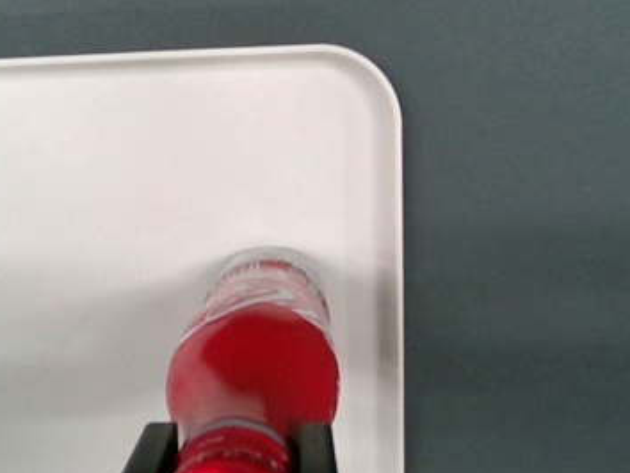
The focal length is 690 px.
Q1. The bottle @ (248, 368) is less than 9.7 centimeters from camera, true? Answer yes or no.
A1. No

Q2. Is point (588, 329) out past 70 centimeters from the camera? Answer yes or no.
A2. No

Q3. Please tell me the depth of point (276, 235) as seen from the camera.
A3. Roughly 31.3 centimeters from the viewpoint.

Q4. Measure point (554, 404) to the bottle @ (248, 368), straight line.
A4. I'd say 21.3 centimeters.

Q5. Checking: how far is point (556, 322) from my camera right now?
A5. I'd say 33.5 centimeters.

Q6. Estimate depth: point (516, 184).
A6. Its depth is about 32.0 centimeters.

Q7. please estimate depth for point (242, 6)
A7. Maybe 29.4 centimeters.

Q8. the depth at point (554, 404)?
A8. Around 34.4 centimeters.

